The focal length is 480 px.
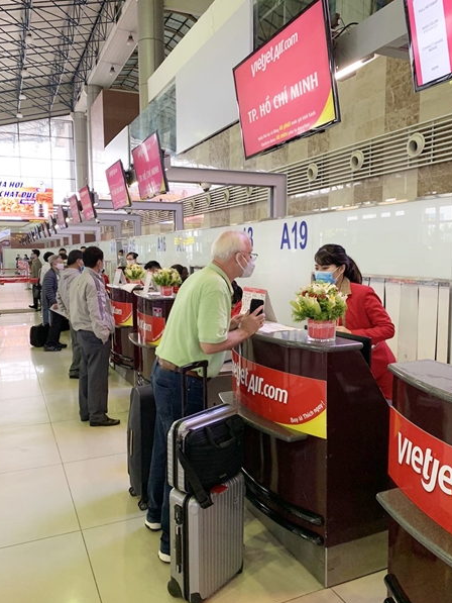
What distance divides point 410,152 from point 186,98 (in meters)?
6.70

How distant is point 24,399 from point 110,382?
1.14 meters

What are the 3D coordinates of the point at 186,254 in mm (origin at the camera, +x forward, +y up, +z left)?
(7195, 704, 591)

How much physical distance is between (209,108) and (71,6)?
11.1m

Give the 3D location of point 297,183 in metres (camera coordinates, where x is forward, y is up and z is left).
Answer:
(7.18, 1.75, -1.06)

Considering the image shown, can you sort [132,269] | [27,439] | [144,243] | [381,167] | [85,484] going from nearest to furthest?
1. [85,484]
2. [27,439]
3. [381,167]
4. [132,269]
5. [144,243]

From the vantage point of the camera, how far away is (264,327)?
9.20 ft

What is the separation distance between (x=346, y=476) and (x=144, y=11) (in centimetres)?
1353

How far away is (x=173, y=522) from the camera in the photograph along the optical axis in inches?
89.2

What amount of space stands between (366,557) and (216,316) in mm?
1504

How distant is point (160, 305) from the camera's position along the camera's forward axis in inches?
194

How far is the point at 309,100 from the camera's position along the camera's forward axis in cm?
334

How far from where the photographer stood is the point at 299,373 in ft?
7.77

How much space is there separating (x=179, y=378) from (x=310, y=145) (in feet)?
17.3

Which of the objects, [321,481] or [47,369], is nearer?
[321,481]

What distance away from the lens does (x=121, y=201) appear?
890 cm

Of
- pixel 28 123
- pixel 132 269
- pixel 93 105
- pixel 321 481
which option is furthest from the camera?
pixel 28 123

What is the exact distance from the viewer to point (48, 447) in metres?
4.24

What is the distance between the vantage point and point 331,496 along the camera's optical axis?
236 centimetres

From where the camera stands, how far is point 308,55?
3.23 meters

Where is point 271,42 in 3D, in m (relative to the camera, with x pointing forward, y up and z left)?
(3.65, 1.94, -0.35)

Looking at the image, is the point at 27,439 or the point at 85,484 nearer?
the point at 85,484

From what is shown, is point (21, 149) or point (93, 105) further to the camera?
point (21, 149)
